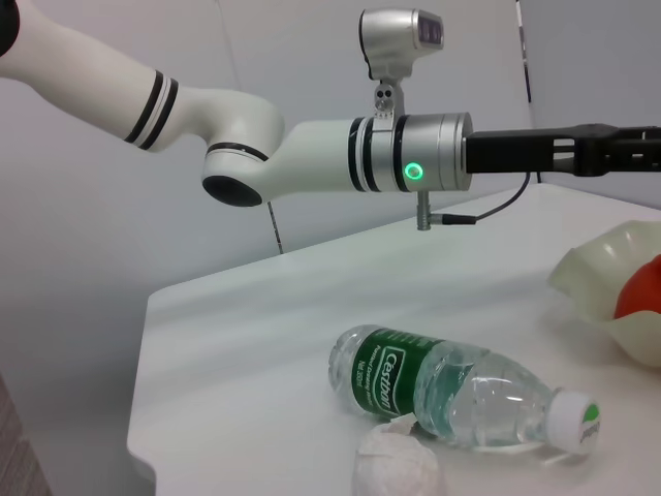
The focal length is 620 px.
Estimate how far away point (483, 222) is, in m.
0.82
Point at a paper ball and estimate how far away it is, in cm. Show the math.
Location: (395, 466)
Edges: (355, 455), (435, 455)
Size in the image = 435 - 355 = 80 px
Real size: about 4.2 cm
Depth = focal length * real size / size in the image = 620 * 4.2 / 80 = 32.5 cm
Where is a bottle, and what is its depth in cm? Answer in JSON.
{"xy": [454, 388], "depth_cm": 37.1}
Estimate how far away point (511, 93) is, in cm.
90.1
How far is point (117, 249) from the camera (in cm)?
82.3
